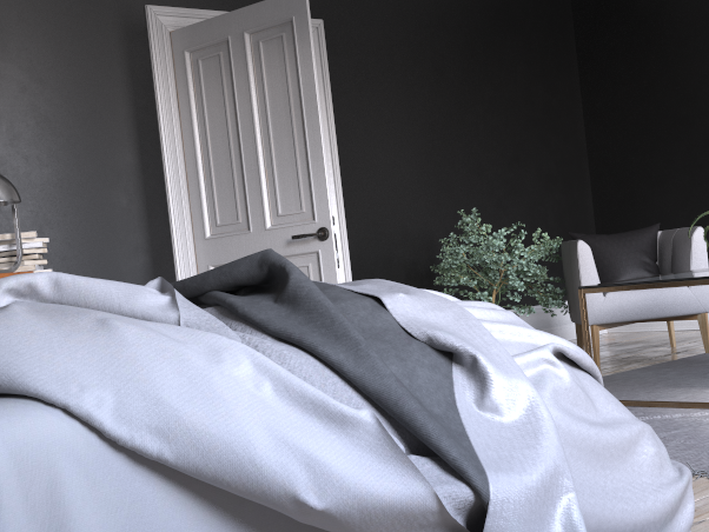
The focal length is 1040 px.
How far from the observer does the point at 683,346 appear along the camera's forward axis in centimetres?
721

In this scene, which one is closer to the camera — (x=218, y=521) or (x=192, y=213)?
(x=218, y=521)

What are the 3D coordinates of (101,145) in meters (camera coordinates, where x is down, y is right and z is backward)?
(-0.72, -1.50, -6.17)

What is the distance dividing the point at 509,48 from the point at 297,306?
21.9 feet

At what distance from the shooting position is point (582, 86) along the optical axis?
9.11 metres

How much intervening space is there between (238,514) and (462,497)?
445mm

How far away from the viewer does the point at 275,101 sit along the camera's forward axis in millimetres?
6111

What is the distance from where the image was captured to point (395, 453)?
2.00 m

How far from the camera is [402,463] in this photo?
6.56 ft

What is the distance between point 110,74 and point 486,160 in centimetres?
326

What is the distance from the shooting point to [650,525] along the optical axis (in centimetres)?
240

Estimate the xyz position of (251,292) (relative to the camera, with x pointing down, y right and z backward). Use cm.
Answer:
(7, -25, -255)

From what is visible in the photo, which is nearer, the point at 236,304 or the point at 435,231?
the point at 236,304

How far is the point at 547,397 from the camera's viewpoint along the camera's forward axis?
232 cm

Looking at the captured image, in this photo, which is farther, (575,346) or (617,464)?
(575,346)

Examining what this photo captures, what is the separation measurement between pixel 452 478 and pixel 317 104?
13.5ft

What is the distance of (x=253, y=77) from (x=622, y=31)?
3.89 m

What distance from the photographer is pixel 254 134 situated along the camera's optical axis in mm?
6178

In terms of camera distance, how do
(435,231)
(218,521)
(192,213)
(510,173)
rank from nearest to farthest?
(218,521) < (192,213) < (435,231) < (510,173)

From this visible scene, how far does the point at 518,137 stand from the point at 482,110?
45 cm

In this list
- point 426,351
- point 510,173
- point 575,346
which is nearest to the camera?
point 426,351

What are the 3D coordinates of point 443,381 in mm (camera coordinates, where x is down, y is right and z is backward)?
(251, 192, -2257)

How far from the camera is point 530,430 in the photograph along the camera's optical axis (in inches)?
86.9
